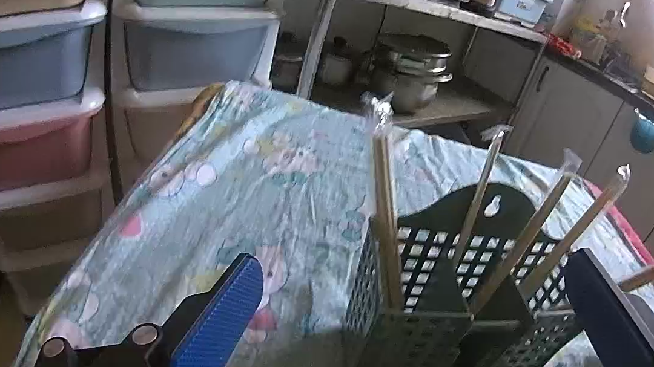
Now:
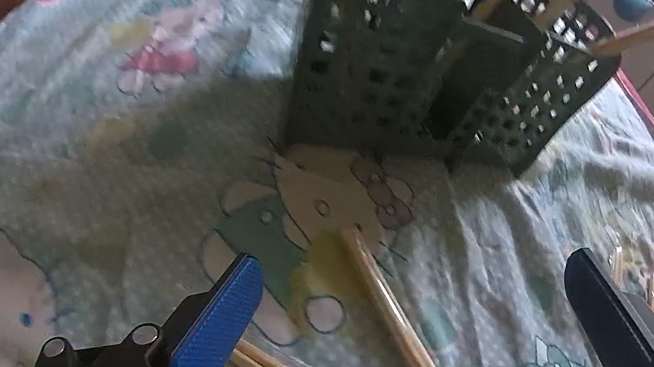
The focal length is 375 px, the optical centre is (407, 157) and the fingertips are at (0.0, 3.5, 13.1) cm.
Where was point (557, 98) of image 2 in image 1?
[550, 340]
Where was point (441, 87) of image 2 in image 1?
[459, 353]
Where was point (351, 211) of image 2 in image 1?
out of view
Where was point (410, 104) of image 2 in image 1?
[438, 364]
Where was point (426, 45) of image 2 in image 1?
[446, 339]
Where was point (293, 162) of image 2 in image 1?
out of view
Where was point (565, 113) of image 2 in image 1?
[558, 345]
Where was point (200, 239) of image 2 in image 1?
out of view
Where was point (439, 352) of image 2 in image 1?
out of view
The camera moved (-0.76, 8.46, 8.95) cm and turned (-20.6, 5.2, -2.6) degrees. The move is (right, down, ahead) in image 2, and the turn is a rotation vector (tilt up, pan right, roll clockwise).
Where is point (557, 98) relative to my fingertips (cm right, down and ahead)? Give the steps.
Same point in image 1: (550, 340)
Lens distortion: too large to triangulate
Depth by eye ≈ 20.9 cm
Right of the camera ≈ 8.9 cm
Down from the camera ≈ -3.6 cm
Offset = (right, down, depth) − fingertips = (8.9, -3.6, 20.9) − (0.0, 3.5, 13.1) = (8.9, -7.1, 7.8) cm
Between the fingers? no
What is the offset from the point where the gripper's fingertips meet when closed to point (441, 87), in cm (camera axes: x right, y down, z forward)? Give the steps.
Same point in image 1: (459, 353)
Lens distortion: too large to triangulate
Depth by eye ≈ 19.0 cm
Right of the camera = (x − centre x) × depth ÷ focal length = (441 − 407) × 19.0 ÷ 375 = 1.7 cm
Down from the camera = (y − centre y) × depth ÷ focal length = (87 − 157) × 19.0 ÷ 375 = -3.5 cm
Offset = (right, down, depth) − fingertips = (1.7, -3.5, 19.0) − (0.0, 3.5, 13.1) = (1.7, -7.0, 5.9) cm
Between the fingers? no
